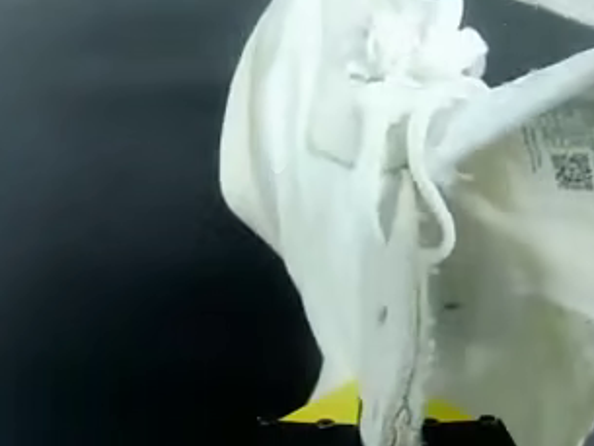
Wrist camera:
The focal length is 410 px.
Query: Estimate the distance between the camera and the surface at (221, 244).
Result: It's roughly 9.0 inches from the lens.
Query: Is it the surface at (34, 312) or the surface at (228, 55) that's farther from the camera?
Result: I think the surface at (228, 55).
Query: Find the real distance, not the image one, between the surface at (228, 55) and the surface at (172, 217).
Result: Close to 4.5 inches.
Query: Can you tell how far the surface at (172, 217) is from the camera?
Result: The surface at (172, 217) sits about 9.2 inches away.
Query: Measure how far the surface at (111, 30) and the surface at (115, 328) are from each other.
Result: Around 8.3 inches, point to point.
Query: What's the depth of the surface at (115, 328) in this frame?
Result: Roughly 8.5 inches from the viewpoint.
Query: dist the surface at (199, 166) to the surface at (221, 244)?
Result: About 1.9 inches apart.
